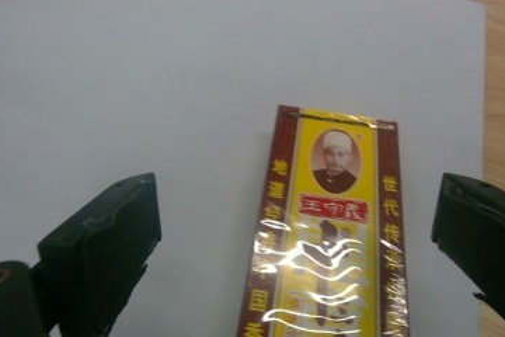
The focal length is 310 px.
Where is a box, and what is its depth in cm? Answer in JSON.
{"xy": [326, 289], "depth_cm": 11.0}
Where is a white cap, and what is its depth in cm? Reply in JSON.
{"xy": [335, 138], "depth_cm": 14.0}
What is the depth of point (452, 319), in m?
0.134
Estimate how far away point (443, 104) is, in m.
0.190
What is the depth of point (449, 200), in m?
0.081
